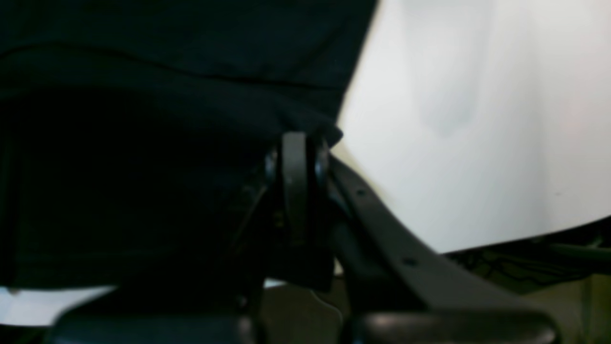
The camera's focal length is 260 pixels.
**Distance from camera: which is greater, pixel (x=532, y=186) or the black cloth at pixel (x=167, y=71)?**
pixel (x=532, y=186)

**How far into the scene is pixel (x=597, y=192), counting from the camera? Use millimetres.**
approximately 249 mm

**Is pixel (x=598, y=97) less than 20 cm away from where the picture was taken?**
no

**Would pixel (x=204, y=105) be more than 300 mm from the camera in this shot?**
no

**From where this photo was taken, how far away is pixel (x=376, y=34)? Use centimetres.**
approximately 19.7 cm

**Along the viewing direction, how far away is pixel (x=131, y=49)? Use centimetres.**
approximately 14.7 cm

